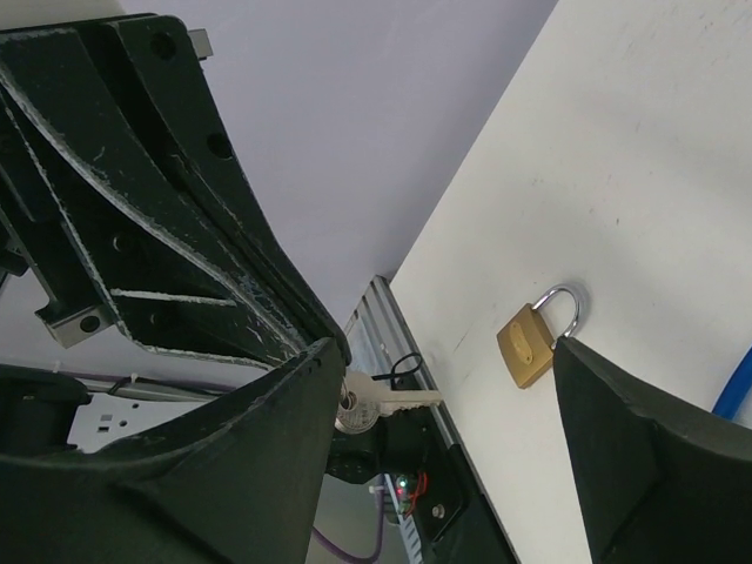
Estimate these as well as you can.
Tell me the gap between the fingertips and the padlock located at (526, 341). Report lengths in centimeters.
33.6 cm.
